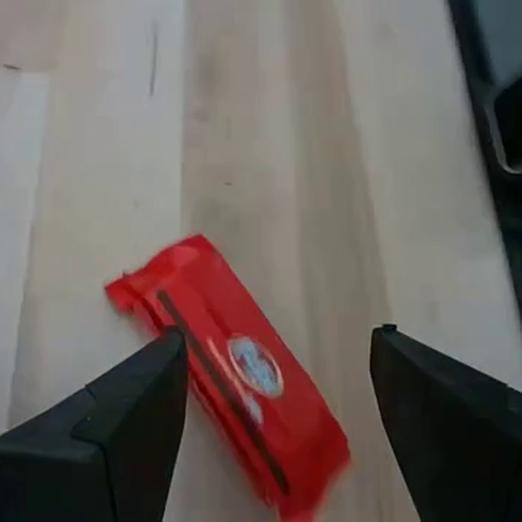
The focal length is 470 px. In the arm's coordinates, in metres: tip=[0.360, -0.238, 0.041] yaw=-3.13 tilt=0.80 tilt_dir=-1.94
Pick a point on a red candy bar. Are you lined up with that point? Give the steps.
Red candy bar: at (232, 380)
Going straight down, the gripper lands at: (240, 366)
Gap right in the picture ≈ -0.002 m
Gap up in the picture ≈ -0.004 m
Picture right, in the arm's axes = (cos(yaw), sin(yaw)) = (cos(-3.13), sin(-3.13)) = (-1.000, -0.012)
Picture up, in the arm's axes = (-sin(yaw), cos(yaw)) = (0.012, -1.000)
Move = gap right · picture right + gap up · picture up = -0.002 · (-1.000, -0.012) + (-0.004) · (0.012, -1.000) = (0.002, 0.004) m
Goal = tip + move = (0.360, -0.238) + (0.002, 0.004) = (0.362, -0.234) m
Distance to move = √(0.002² + 0.004²) = 0.004 m
Lined up (within 0.02 m)? 0.004 < 0.02, so yes
